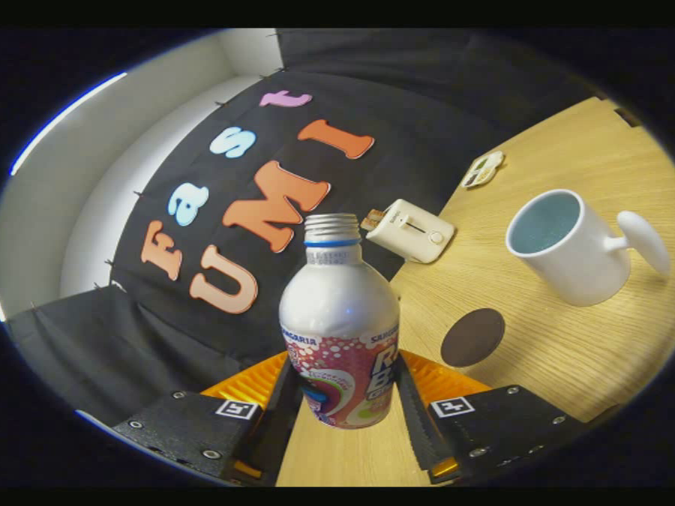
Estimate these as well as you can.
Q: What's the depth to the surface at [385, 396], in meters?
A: The depth is 0.118 m.
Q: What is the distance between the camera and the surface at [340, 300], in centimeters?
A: It's about 10.0 cm away.
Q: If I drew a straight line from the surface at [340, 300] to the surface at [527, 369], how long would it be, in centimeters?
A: My estimate is 17.9 cm.
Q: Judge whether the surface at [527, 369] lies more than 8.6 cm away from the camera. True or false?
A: True.
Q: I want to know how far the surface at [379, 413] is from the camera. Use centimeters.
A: That's 11.7 cm.
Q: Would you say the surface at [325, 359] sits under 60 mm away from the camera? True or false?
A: False.
